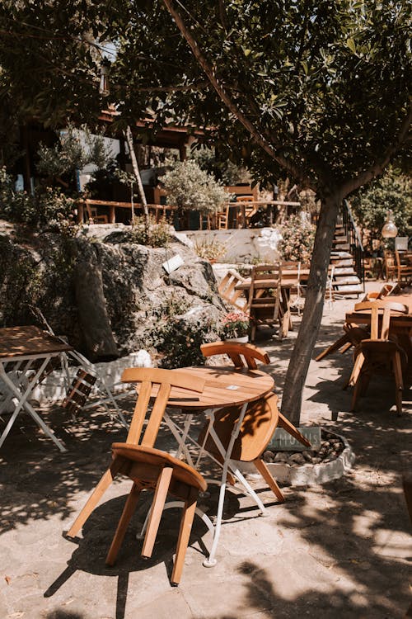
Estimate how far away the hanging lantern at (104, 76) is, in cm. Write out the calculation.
Edge pixels: (103, 61), (103, 95)
Actual size ≈ 31.1 cm
Size in the image = 95 − 61 = 34 px
Focal length ≈ 560 px
Distance from the camera = focal length × actual size ÷ size in the image = 560 × 31.1 ÷ 34 = 512.2 cm
